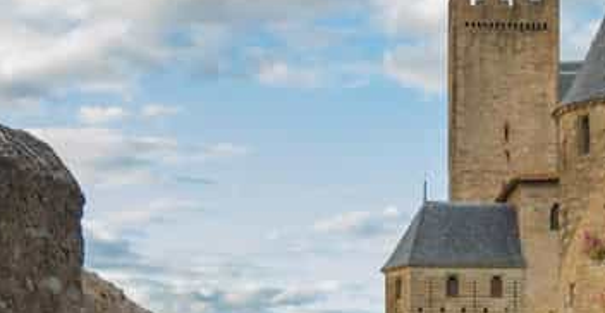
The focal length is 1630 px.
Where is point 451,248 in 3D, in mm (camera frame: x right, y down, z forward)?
(4895, 3026, 53464)

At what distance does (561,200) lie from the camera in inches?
1834

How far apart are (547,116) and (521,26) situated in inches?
146

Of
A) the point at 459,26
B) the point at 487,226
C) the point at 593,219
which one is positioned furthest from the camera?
the point at 459,26

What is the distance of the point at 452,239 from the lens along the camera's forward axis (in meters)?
53.6

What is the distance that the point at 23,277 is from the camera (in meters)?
7.63

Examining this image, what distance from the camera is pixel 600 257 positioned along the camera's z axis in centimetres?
3346

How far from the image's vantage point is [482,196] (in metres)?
62.5

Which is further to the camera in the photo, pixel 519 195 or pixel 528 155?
pixel 528 155

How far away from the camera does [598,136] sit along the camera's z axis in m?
45.1

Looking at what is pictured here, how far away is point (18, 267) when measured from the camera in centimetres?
759

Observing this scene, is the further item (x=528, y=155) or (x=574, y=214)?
(x=528, y=155)

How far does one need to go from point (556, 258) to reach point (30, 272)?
44.6 m

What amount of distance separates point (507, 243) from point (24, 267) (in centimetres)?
4573

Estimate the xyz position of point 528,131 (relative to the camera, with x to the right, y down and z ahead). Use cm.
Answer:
(871, -97, 6256)

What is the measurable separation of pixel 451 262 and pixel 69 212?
4549 centimetres

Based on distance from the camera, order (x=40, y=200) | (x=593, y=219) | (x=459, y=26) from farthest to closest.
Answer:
(x=459, y=26) > (x=593, y=219) > (x=40, y=200)

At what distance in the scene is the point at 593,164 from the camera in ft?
148

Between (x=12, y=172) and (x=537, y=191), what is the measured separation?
1795 inches

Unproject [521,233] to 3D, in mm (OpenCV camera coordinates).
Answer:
(7040, 2453, 52062)

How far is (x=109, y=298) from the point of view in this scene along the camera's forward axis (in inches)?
363

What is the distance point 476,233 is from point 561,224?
5.98 m

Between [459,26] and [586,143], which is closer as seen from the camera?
[586,143]
